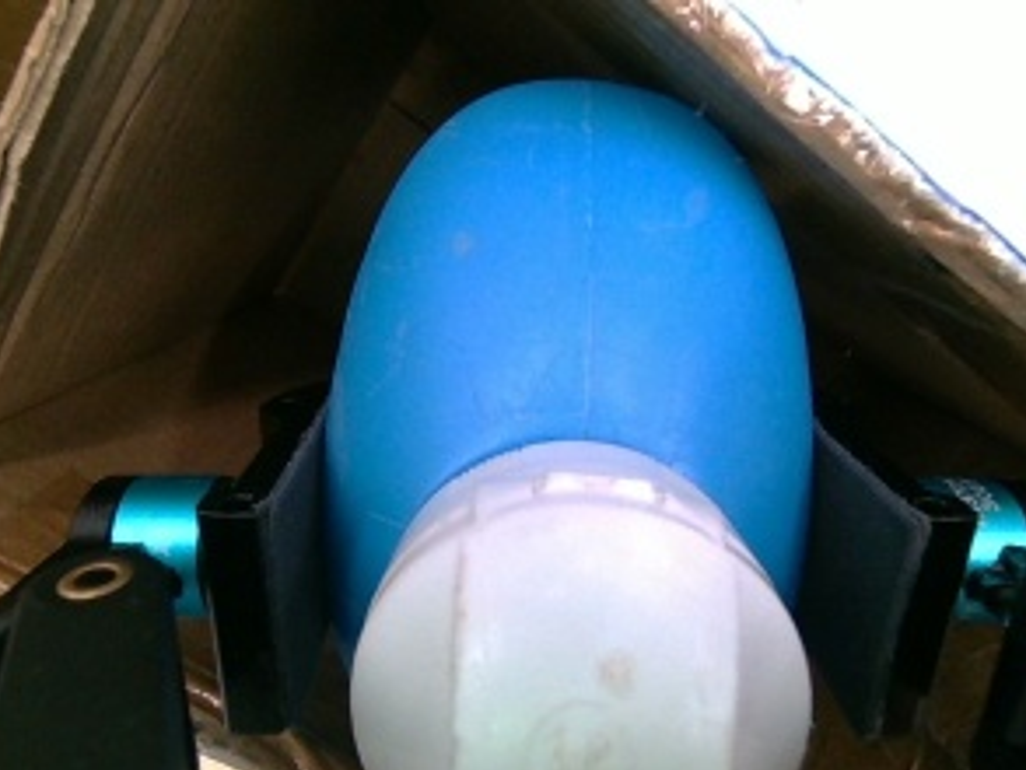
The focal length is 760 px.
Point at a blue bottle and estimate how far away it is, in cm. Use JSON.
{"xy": [572, 411], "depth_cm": 7.8}
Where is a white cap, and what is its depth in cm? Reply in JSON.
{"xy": [579, 705], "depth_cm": 5.5}
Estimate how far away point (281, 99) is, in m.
0.139
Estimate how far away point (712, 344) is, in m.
0.082
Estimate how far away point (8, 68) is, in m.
0.212
